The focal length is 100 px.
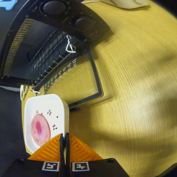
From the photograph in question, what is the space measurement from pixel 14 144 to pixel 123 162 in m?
0.953

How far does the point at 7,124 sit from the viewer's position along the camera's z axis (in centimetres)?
63.9

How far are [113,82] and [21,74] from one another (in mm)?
303

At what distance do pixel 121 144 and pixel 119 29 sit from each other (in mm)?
270

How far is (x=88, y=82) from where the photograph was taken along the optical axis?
221mm

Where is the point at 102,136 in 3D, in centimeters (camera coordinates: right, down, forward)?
(3.3, 11.0, 18.0)

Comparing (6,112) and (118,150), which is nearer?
(118,150)

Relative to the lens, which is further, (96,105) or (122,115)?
(96,105)

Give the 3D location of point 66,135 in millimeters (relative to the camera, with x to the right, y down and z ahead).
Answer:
(-29, 77, 126)

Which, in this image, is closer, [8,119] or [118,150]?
[118,150]

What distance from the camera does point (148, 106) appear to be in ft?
0.457

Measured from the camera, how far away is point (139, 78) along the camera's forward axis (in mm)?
156

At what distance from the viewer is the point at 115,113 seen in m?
0.175

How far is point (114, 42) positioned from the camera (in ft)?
0.629

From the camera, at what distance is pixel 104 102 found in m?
0.193

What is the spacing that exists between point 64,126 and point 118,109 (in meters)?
0.100

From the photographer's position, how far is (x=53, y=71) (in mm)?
272
